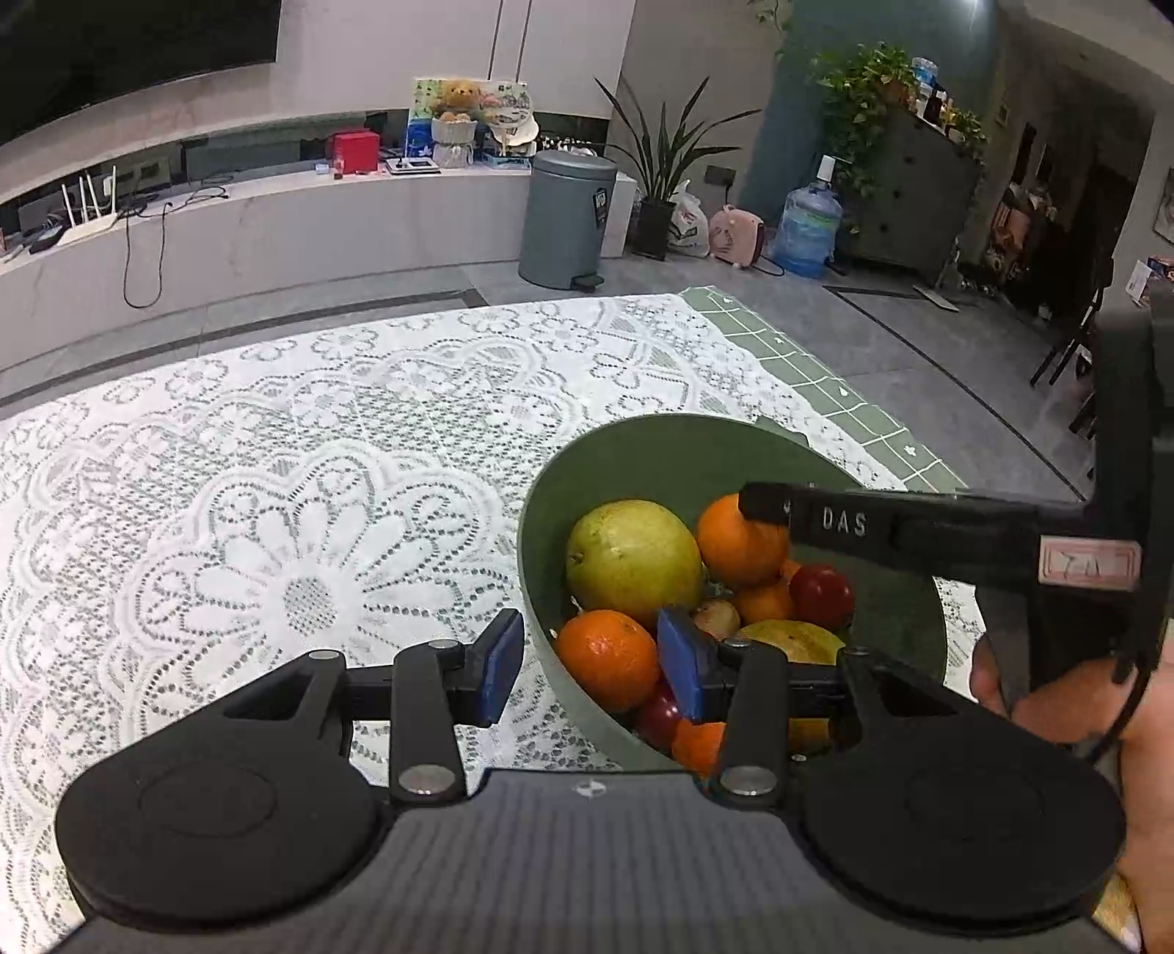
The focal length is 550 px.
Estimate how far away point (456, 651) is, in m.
0.105
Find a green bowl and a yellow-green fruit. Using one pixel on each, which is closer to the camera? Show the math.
Green bowl: at (679, 461), depth ≈ 29.5 cm
Yellow-green fruit: at (633, 561), depth ≈ 23.8 cm
Comparison: 23.8 < 29.5
Answer: yellow-green fruit
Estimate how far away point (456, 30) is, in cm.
125.1
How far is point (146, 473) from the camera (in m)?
0.290
